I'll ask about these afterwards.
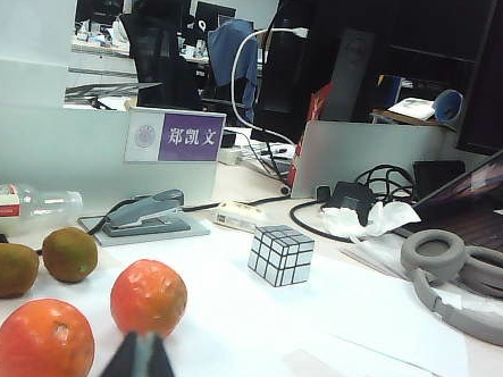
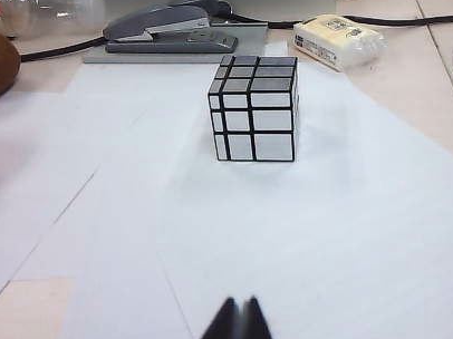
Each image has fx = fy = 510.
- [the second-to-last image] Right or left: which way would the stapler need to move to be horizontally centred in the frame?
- right
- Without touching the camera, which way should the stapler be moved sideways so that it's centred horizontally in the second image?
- right
